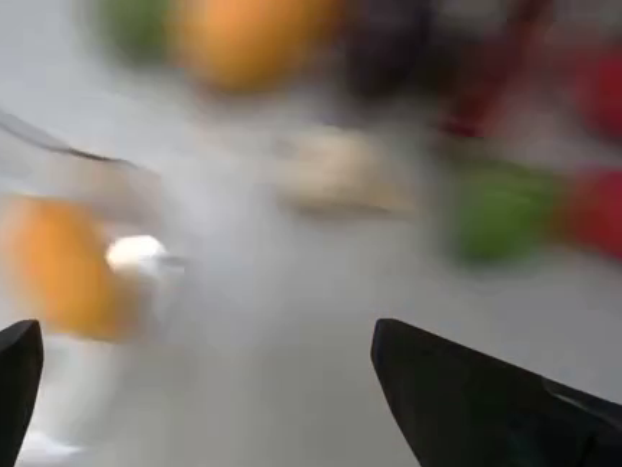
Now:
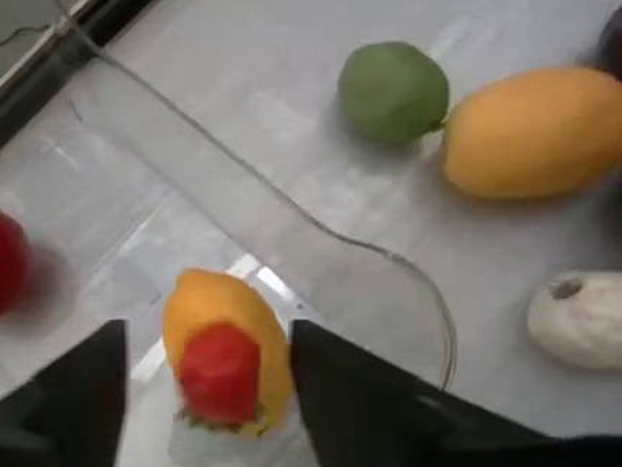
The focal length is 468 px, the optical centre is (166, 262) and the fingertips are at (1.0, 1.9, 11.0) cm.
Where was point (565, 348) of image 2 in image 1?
[303, 199]
